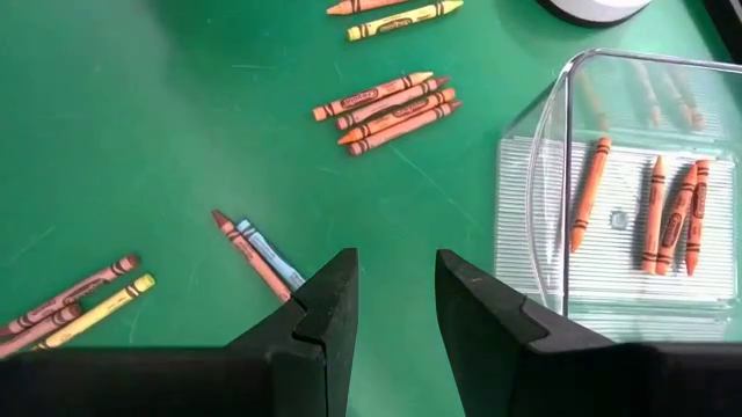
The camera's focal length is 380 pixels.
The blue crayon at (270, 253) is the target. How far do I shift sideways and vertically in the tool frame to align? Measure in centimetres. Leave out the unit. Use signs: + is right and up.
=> (-7.5, -6.2)
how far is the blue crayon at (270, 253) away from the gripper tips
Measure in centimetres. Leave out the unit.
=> 16.1
